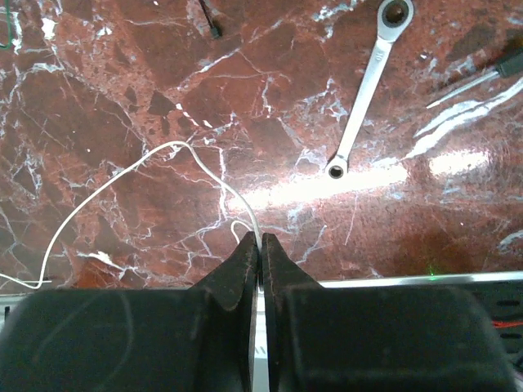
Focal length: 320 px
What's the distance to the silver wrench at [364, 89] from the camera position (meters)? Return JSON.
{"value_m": 0.233}
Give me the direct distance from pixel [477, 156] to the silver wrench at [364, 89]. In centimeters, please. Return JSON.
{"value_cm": 9.7}
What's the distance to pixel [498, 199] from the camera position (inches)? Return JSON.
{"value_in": 9.6}
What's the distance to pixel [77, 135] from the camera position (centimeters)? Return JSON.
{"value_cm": 35.6}
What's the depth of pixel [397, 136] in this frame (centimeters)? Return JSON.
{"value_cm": 24.6}
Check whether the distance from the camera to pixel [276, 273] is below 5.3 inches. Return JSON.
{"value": true}
